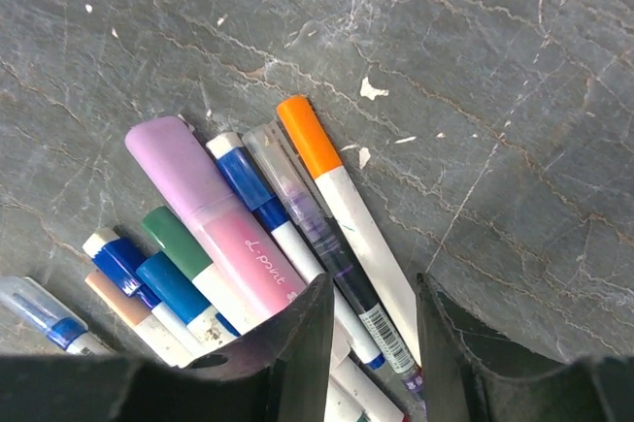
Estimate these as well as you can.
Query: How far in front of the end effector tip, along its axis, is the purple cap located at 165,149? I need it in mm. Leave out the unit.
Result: 39
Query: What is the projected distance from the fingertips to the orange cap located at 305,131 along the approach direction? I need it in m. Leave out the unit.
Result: 0.05
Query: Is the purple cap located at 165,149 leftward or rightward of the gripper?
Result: left
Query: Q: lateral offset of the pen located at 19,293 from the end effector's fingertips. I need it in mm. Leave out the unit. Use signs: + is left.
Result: 161
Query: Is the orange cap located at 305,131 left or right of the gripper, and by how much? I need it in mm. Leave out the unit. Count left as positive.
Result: 26
